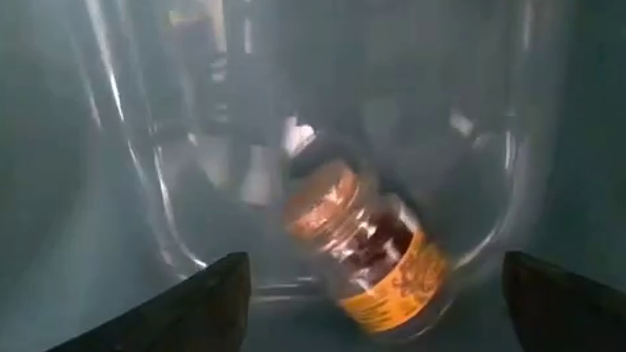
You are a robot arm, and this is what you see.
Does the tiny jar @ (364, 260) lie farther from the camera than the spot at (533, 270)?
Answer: Yes
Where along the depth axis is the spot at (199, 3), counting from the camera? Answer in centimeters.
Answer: 14.4
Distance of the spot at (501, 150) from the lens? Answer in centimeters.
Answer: 16.1
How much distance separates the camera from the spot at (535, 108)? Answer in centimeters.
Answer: 15.4
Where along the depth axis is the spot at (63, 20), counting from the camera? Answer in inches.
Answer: 5.7
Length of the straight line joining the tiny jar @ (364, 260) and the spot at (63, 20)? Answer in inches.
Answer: 5.1
